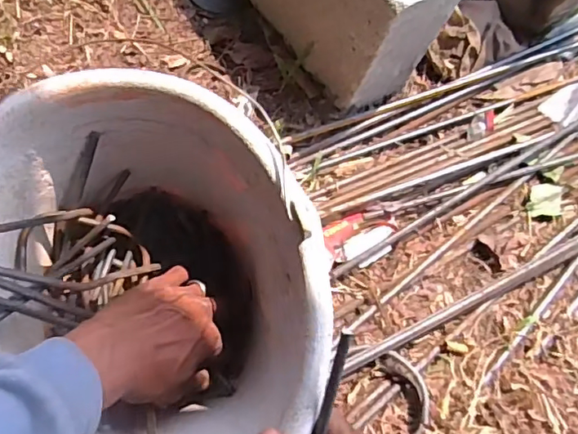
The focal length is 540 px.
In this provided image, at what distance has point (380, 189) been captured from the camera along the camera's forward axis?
600 millimetres

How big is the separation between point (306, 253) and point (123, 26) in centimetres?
46.3

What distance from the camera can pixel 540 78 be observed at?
67.6 centimetres

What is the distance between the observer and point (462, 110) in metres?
0.67

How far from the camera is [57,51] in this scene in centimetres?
61.5

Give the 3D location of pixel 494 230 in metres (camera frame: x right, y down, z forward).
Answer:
(0.212, 0.011, 0.591)

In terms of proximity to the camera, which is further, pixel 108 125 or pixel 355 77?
pixel 355 77

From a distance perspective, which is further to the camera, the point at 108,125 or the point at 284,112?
the point at 284,112

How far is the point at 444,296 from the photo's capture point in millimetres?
560

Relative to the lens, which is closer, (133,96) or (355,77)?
(133,96)

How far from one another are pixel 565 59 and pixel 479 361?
40.9 cm

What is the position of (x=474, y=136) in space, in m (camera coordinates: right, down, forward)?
(0.211, -0.094, 0.635)

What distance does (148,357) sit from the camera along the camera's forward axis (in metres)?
0.37

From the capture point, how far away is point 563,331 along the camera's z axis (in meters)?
0.55

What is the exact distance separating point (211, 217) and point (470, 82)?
0.38m

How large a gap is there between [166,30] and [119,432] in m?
0.47

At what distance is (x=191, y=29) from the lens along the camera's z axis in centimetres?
66.3

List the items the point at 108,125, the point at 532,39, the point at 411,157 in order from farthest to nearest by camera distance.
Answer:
the point at 532,39 > the point at 411,157 > the point at 108,125

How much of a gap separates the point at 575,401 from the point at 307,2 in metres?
0.47

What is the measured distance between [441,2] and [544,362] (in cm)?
34.9

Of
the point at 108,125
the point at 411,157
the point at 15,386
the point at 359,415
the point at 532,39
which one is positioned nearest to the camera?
the point at 15,386

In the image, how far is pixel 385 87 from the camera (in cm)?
63.7

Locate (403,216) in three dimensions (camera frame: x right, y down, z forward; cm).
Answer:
(12.1, -0.3, 59.5)
